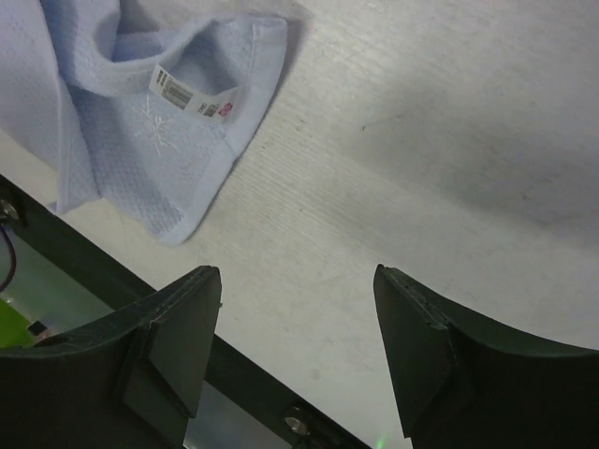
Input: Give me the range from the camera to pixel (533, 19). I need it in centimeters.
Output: 12.2 cm.
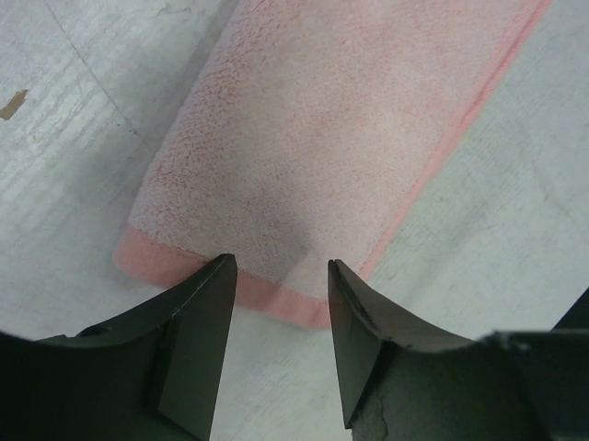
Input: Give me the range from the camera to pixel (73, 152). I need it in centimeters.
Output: 13.1 cm.
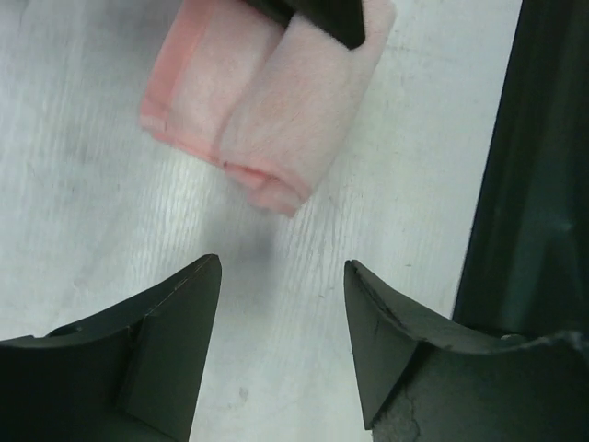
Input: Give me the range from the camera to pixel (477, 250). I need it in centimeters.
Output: 25.4 cm.
